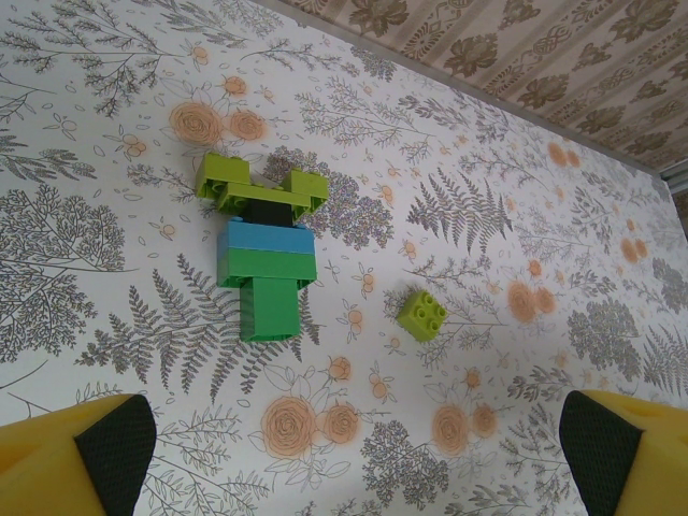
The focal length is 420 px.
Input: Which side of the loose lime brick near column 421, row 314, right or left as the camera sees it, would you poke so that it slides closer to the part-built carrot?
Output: Right
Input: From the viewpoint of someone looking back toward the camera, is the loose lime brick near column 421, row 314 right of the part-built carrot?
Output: No
